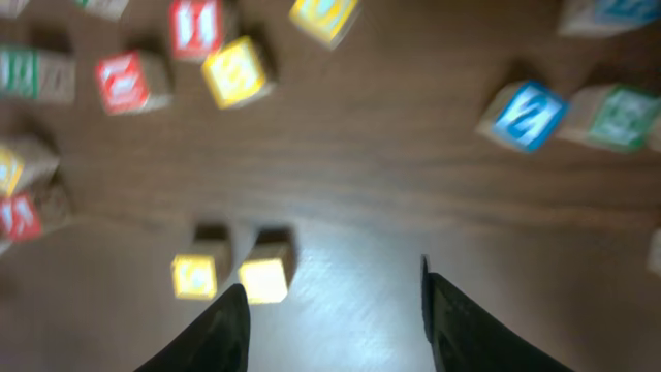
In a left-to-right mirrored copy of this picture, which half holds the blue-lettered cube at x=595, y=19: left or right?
left
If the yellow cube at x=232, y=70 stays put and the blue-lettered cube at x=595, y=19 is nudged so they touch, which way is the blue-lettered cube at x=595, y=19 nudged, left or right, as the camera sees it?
left
